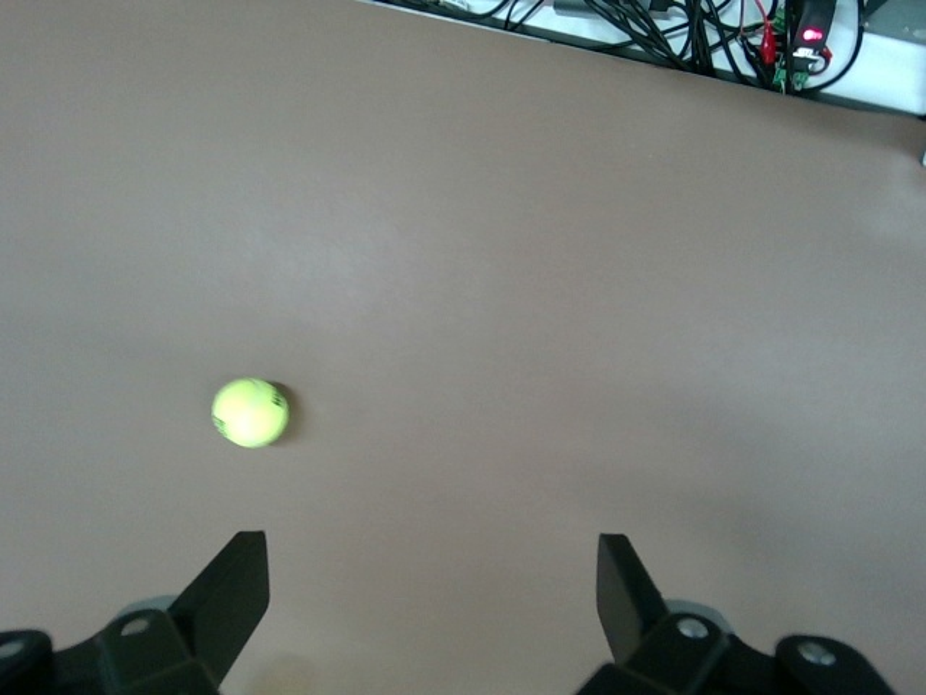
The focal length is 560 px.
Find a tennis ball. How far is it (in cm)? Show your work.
Location: (249, 406)
Edge pixels: (216, 395), (282, 428)
Size in pixels = sqrt((282 - 216)^2 + (428 - 395)^2) = 74 px
True size ≈ 7.1 cm
Distance = focal length * true size / size in pixels = 560 * 7.1 / 74 = 53.7 cm
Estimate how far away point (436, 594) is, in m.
0.60
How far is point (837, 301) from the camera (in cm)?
55.1
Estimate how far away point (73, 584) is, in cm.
62.8
